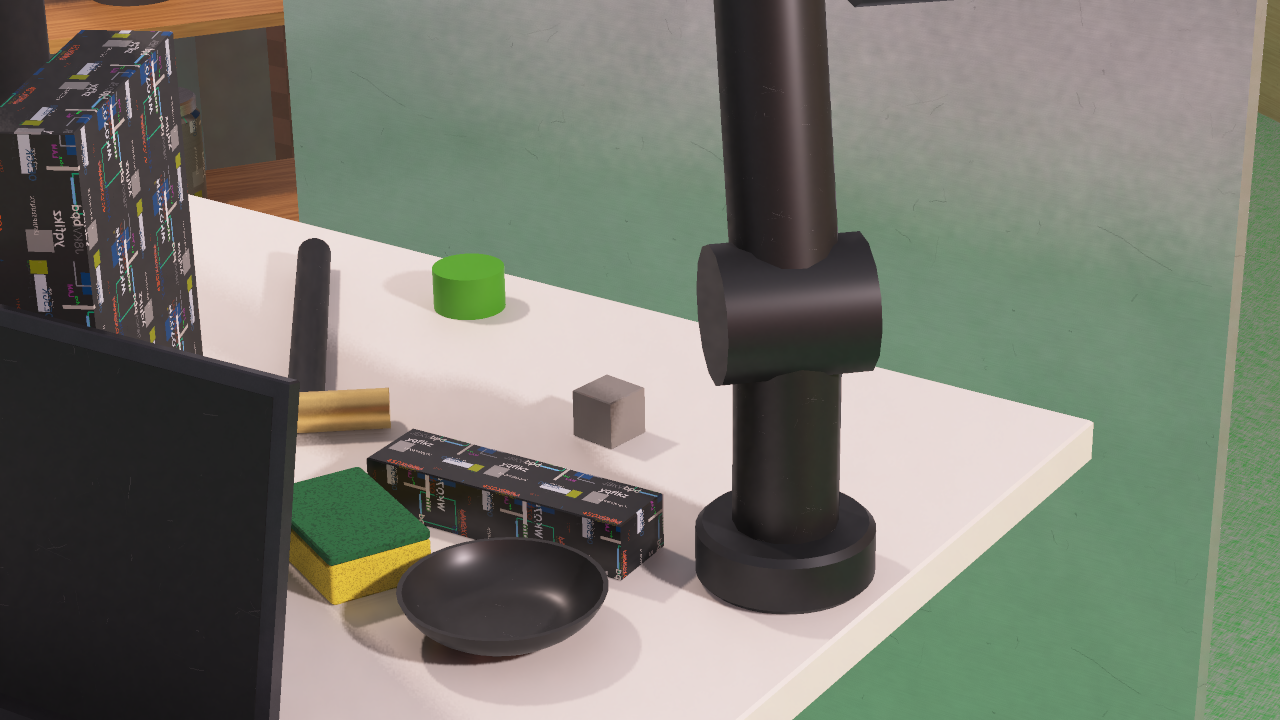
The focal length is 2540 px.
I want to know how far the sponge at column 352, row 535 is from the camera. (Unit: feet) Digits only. 4.8
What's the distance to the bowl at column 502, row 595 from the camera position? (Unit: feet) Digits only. 4.7
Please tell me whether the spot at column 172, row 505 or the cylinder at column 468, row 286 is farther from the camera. cylinder at column 468, row 286
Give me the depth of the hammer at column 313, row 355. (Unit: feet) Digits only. 5.6
